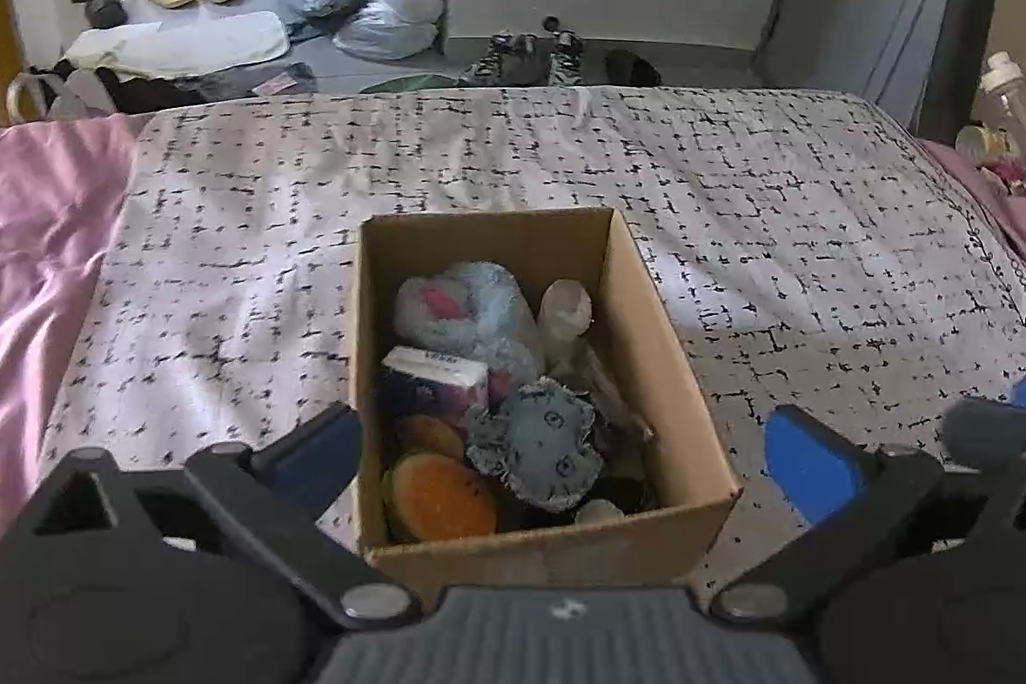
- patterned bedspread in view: True.
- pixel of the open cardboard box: (653, 347)
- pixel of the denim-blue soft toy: (545, 443)
